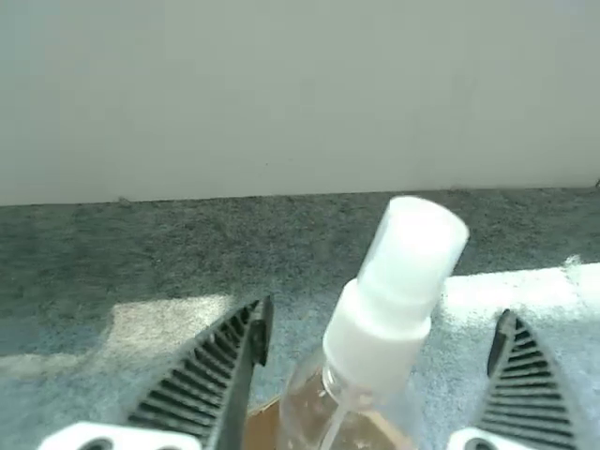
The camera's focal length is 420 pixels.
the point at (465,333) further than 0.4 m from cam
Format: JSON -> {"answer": false}
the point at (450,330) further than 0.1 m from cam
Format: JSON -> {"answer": true}
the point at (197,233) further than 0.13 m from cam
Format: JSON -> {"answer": true}
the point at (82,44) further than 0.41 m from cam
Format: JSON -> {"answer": false}
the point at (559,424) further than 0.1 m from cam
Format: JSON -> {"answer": false}
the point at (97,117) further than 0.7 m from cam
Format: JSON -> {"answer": false}
